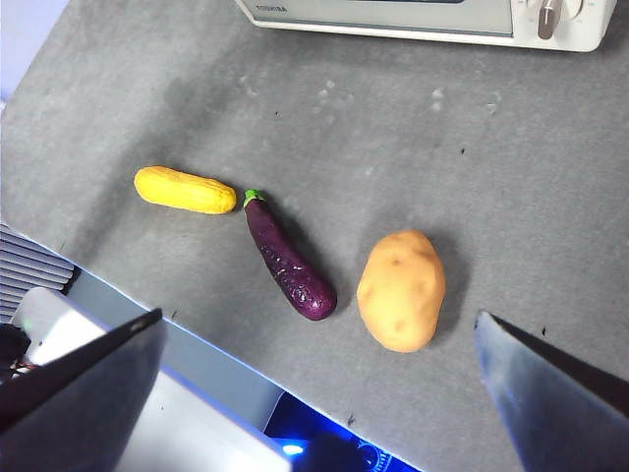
Q1. Say how far the tool tip is from the purple eggplant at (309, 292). (in mm)
A1. My estimate: 242 mm.

Q2. Is 100 mm more than the distance from the fingertips to the potato?
A2. No

